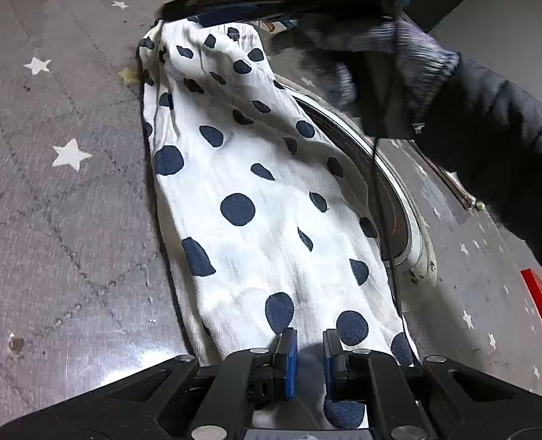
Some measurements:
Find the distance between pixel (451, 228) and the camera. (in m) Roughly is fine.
The depth is 0.46 meters.

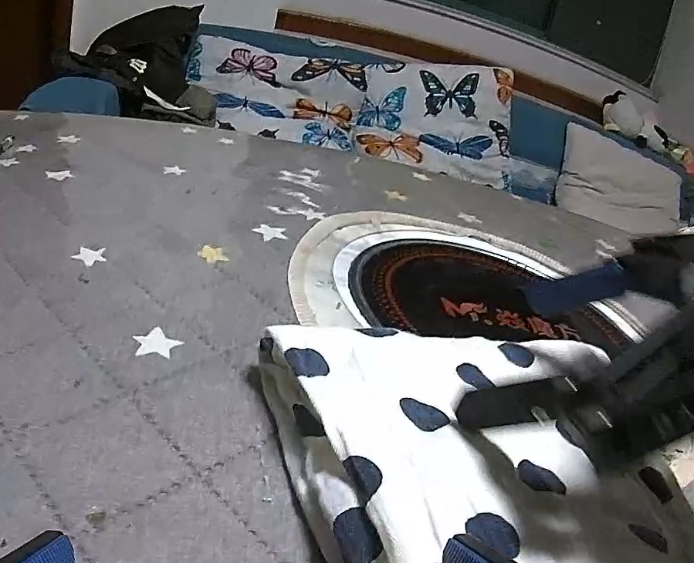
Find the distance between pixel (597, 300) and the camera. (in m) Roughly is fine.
The depth is 0.27 meters.

